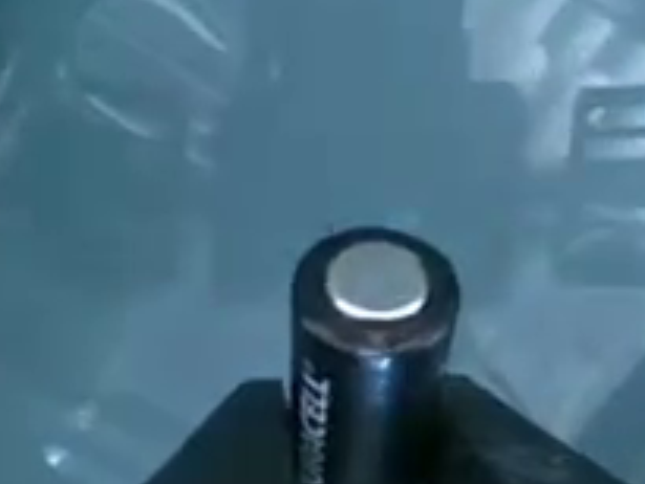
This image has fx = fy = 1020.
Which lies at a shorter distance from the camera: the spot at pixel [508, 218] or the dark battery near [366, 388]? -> the dark battery near [366, 388]
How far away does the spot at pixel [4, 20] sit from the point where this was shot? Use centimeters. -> 13.4 centimetres
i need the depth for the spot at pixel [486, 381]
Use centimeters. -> 14.8 centimetres
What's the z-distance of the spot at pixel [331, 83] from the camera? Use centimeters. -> 13.9 centimetres
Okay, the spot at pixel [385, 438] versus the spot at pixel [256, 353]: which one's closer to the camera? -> the spot at pixel [385, 438]
